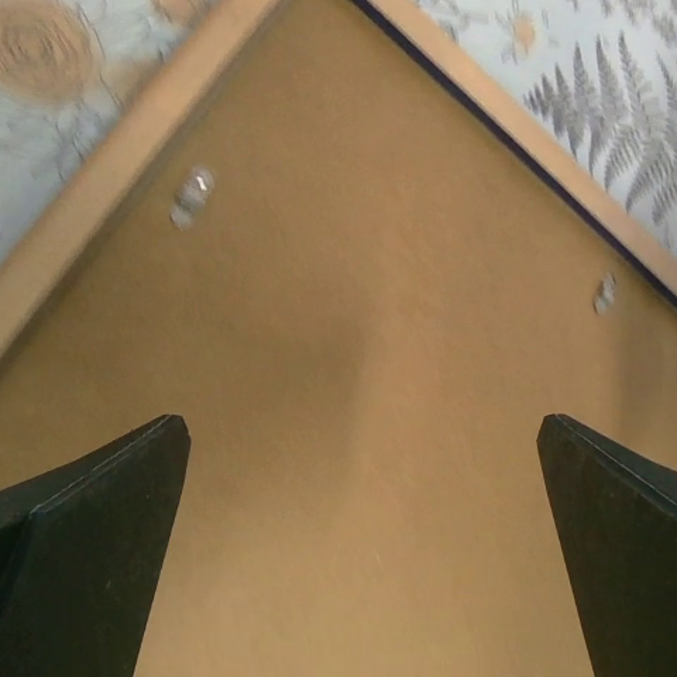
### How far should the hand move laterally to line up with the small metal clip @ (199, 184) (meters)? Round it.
left: 0.06 m

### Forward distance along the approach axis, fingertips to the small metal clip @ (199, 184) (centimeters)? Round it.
10 cm

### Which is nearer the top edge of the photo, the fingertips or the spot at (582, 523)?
the fingertips

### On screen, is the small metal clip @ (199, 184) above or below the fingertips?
above

